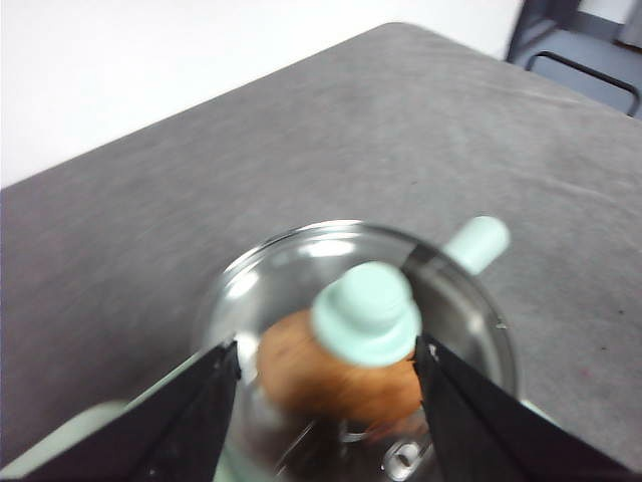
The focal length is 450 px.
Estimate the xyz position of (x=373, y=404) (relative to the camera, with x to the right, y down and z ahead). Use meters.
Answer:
(0.021, 0.077, 0.215)

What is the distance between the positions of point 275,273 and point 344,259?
0.045 meters

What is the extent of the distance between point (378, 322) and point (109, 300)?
287 millimetres

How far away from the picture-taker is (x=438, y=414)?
102 mm

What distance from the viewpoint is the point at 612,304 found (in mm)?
441

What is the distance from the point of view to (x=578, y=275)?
0.462 m

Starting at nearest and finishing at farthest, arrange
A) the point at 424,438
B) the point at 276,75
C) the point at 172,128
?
1. the point at 424,438
2. the point at 172,128
3. the point at 276,75

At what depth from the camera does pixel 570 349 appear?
0.403 metres

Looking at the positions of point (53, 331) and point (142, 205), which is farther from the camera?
point (142, 205)

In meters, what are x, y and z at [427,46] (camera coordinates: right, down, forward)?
(0.168, -0.329, 0.774)

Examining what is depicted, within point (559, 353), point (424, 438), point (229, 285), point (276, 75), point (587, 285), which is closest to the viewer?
point (424, 438)

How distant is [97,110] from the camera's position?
50.2 cm

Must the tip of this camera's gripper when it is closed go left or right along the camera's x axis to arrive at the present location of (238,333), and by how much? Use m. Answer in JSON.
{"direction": "left", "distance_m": 0.047}

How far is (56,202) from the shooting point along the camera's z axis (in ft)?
1.512

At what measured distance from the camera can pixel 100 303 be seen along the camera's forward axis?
1.274 feet

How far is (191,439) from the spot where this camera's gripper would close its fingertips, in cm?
4.4

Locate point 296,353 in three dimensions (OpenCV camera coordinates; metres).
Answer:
(-0.016, 0.056, 0.227)

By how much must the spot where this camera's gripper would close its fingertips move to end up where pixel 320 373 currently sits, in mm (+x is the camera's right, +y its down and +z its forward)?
(-5, 33, 95)

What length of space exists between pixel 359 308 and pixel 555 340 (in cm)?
29.2

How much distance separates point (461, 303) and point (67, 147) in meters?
0.455

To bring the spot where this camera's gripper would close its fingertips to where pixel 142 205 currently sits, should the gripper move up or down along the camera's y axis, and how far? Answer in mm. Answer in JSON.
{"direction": "up", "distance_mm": 67}

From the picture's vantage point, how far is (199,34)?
1.788ft

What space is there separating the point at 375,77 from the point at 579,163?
1.004 feet

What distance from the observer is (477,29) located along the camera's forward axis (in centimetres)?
114.1

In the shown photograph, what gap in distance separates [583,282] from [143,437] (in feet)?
1.555

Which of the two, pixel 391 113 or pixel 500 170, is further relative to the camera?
pixel 391 113

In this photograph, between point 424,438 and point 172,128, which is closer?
point 424,438
